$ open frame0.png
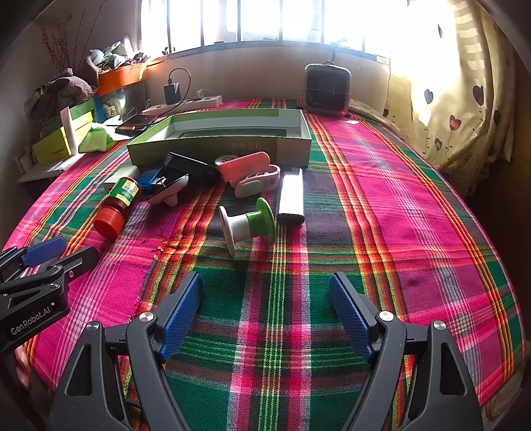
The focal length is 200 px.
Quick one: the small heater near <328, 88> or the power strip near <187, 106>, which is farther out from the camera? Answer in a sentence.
Looking at the power strip near <187, 106> and the small heater near <328, 88>, the one further back is the power strip.
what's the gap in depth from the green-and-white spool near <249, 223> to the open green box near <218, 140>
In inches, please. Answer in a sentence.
The difference in camera distance, the open green box near <218, 140> minus the green-and-white spool near <249, 223>, is 3.4 inches.
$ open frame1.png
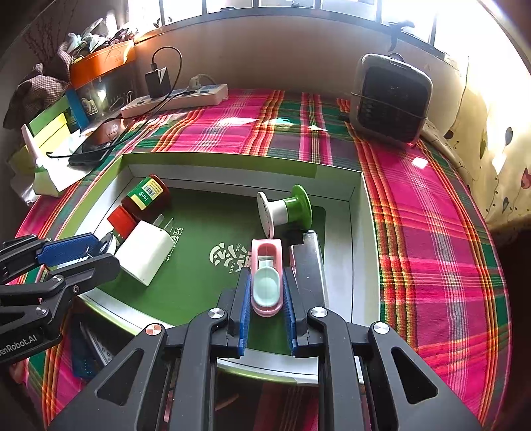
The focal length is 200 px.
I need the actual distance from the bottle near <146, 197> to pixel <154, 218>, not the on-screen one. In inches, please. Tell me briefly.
Straight-line distance, the bottle near <146, 197> to pixel <154, 218>: 0.7 inches.
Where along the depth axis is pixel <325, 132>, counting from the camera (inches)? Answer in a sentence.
The estimated depth of pixel <325, 132> from the camera is 10.2 inches.
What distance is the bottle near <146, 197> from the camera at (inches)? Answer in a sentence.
Measured from the camera, the bottle near <146, 197> is 5.6 inches away.
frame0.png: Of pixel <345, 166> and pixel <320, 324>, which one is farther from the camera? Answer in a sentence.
Between pixel <320, 324> and pixel <345, 166>, the one lying at greater depth is pixel <345, 166>.
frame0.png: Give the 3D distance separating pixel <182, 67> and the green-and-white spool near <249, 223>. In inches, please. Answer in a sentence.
The green-and-white spool near <249, 223> lies at a distance from pixel <182, 67> of about 30.1 inches.
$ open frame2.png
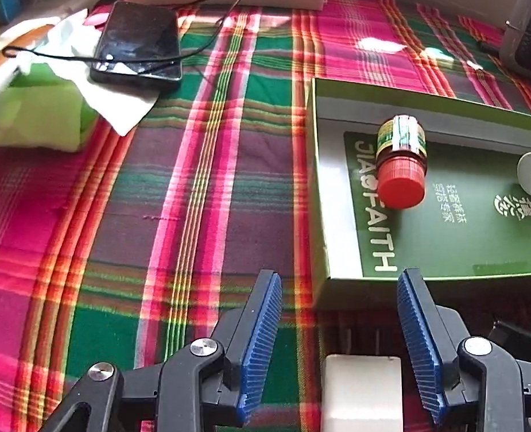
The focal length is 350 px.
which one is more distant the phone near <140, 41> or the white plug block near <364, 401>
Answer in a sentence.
Between the phone near <140, 41> and the white plug block near <364, 401>, the object deeper in the scene is the phone.
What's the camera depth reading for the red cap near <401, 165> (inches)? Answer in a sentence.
The red cap near <401, 165> appears at a camera distance of 7.3 inches.
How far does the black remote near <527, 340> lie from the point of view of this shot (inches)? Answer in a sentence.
The camera depth at the black remote near <527, 340> is 5.0 inches.
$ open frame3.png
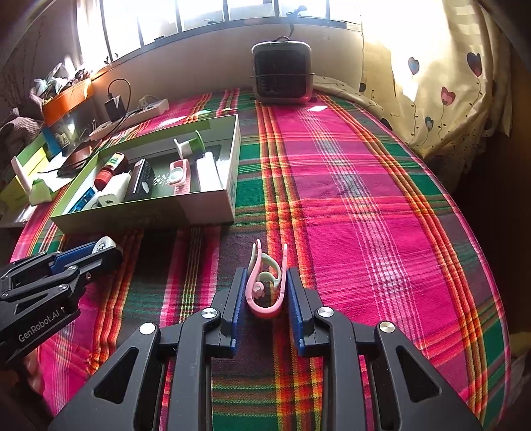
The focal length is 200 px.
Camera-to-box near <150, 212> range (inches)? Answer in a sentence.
The range from the camera to the box near <150, 212> is 5.9 inches.
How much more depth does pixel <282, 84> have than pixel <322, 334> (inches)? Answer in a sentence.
Depth-wise, pixel <282, 84> exceeds pixel <322, 334> by 9.7 inches.
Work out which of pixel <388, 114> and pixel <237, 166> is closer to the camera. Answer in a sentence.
Between pixel <237, 166> and pixel <388, 114>, the nearer to the camera turns out to be pixel <237, 166>.
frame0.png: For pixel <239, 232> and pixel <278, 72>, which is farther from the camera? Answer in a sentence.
Out of pixel <239, 232> and pixel <278, 72>, the one further from the camera is pixel <278, 72>.
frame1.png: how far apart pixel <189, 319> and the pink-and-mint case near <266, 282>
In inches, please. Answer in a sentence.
Measured in 3D, the distance from pixel <189, 319> to the pink-and-mint case near <266, 282> is 2.3 inches.
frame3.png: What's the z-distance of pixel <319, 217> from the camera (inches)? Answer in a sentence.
As far as I can tell, pixel <319, 217> is 6.4 inches from the camera.
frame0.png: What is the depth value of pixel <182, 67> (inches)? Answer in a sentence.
From the lens, pixel <182, 67> is about 21.4 inches away.
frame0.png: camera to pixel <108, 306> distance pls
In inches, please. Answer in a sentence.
Looking through the camera, pixel <108, 306> is about 4.0 inches away.
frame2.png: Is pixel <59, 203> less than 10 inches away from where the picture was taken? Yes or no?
Yes
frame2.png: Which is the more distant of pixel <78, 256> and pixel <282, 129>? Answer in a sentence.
Between pixel <78, 256> and pixel <282, 129>, the greater distance from the camera belongs to pixel <282, 129>.
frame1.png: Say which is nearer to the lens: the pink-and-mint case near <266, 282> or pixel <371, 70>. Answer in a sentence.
Out of the pink-and-mint case near <266, 282> and pixel <371, 70>, closest to the camera is the pink-and-mint case near <266, 282>.
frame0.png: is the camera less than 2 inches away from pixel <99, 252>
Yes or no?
No
